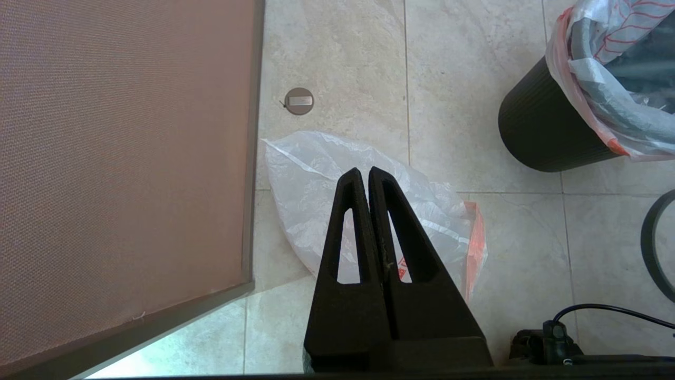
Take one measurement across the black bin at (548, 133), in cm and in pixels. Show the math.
Physical size ≈ 18.0 cm
Endpoints: (513, 87), (574, 167)
Size in the image = √((574 - 513)² + (167 - 87)²) = 101 px
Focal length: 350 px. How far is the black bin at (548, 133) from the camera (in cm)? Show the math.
Depth = focal length × physical size / size in the image = 350 × 18.0 / 101 = 62.4 cm
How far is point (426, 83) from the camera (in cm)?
72.7
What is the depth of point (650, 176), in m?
0.690
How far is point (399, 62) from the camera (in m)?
0.736
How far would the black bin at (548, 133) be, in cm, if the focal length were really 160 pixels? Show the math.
Depth = focal length × physical size / size in the image = 160 × 18.0 / 101 = 28.5 cm
